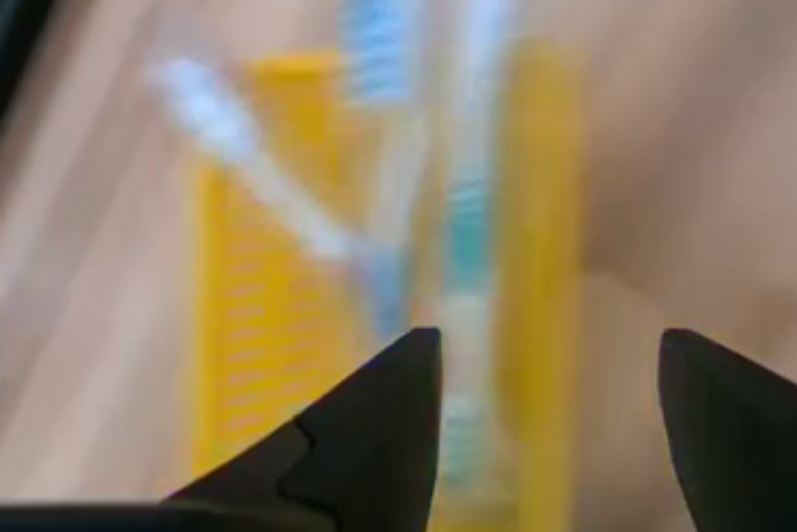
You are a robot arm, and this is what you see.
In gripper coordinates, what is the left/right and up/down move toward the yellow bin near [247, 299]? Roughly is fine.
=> left: 8 centimetres, down: 4 centimetres
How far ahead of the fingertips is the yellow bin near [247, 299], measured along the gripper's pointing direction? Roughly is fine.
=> 11 centimetres
